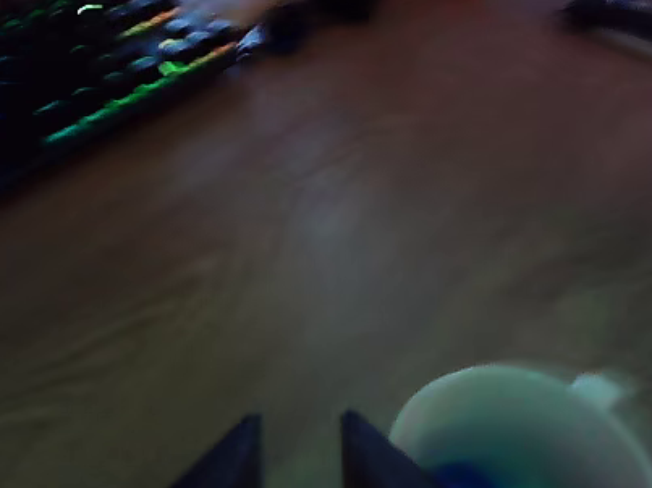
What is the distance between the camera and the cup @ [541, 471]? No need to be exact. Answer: About 11 inches
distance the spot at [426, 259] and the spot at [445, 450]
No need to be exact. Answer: About 6 inches
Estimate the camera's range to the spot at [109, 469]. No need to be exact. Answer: About 12 inches
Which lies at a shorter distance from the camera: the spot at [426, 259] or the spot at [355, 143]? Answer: The spot at [426, 259]
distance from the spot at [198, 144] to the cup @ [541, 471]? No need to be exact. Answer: About 11 inches
